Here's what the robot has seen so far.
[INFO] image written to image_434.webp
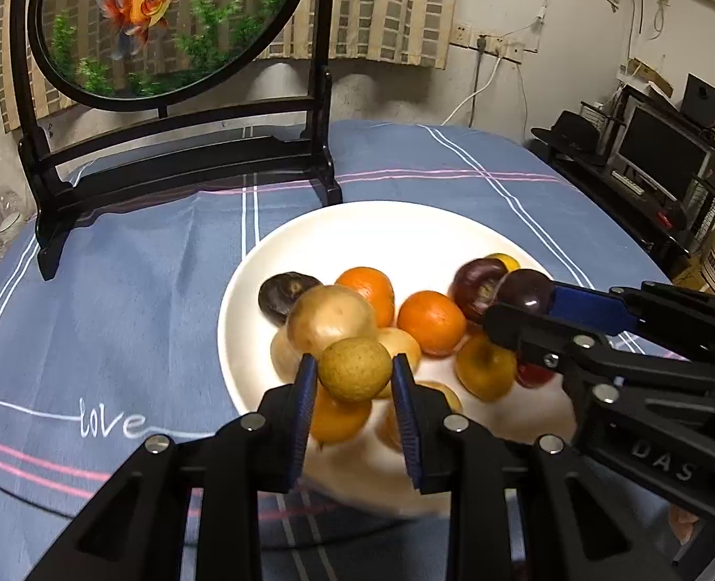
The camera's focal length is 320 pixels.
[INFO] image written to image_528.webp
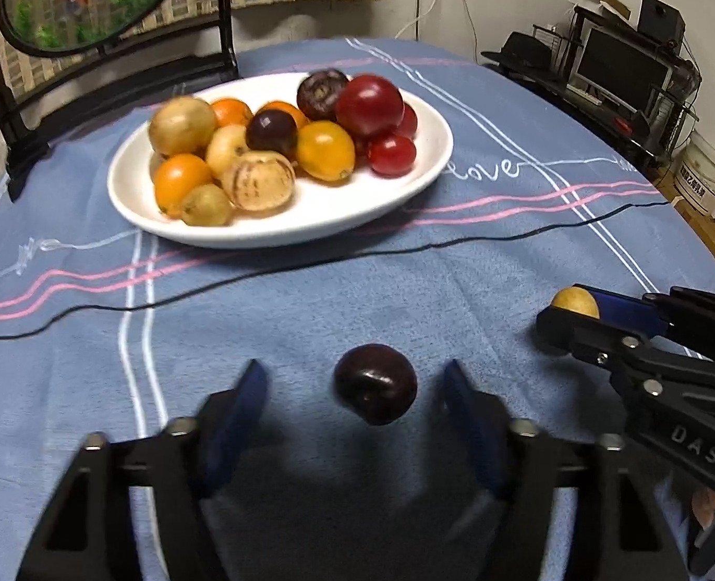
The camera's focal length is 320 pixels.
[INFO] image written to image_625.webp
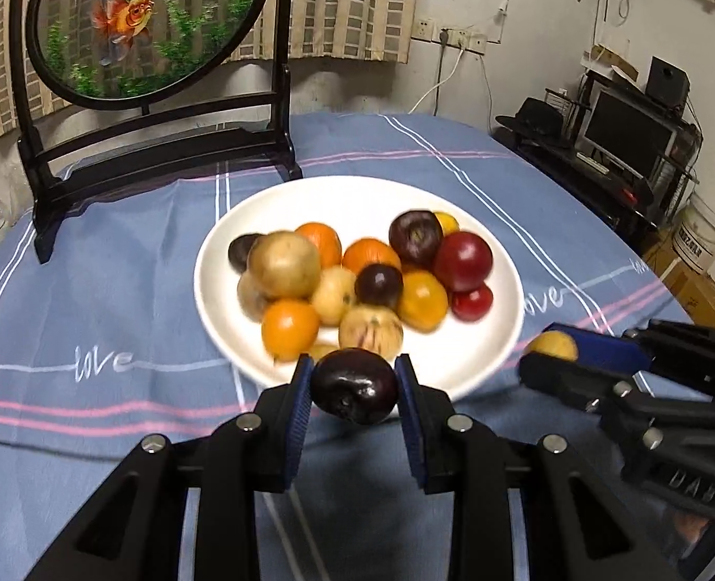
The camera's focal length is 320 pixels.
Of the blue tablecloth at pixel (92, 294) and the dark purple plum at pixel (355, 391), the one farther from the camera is the blue tablecloth.
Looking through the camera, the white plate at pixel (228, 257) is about 241mm away.
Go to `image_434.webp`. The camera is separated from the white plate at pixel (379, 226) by 280mm.
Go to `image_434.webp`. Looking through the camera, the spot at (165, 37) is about 192mm away.
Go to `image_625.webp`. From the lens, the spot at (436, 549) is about 130mm away.
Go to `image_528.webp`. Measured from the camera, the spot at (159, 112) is 147mm away.
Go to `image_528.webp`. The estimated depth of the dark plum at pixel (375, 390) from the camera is 110mm.
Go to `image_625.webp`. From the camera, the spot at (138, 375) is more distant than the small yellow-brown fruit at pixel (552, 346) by 51mm.
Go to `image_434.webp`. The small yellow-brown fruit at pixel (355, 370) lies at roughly 111mm from the camera.
